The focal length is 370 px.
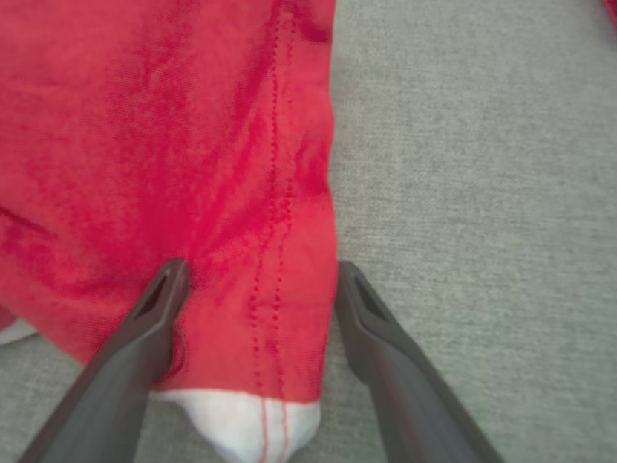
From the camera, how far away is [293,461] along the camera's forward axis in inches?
3.21

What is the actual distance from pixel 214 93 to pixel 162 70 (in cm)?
1.8

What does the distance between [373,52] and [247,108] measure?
0.227 feet

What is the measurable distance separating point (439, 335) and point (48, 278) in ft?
0.34

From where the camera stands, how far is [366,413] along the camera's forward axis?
88 mm

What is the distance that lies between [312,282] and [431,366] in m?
0.03

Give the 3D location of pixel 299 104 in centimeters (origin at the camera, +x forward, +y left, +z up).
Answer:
(11.8, 0.3, 4.0)

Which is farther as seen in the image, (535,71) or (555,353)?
(535,71)

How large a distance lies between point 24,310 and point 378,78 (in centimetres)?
14.2

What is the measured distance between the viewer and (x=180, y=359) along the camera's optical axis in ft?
0.27

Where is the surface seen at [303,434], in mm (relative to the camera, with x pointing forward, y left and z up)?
(77, 1, -43)

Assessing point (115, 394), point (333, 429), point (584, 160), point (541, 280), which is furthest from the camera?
point (584, 160)

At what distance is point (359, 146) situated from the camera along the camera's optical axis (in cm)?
12.8

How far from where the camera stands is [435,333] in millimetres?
98

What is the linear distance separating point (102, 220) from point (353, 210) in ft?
0.24

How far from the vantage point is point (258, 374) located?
0.260ft

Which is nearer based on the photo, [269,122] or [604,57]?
[269,122]

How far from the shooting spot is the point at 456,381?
0.09m

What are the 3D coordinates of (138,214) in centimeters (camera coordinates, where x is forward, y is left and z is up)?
(10.2, 5.0, 0.5)

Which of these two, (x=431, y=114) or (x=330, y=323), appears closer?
(x=330, y=323)

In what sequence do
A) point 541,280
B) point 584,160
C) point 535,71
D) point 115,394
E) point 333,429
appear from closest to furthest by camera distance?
point 115,394, point 333,429, point 541,280, point 584,160, point 535,71

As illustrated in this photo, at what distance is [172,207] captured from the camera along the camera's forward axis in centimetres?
10.5

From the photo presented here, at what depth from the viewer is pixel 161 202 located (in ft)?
0.34
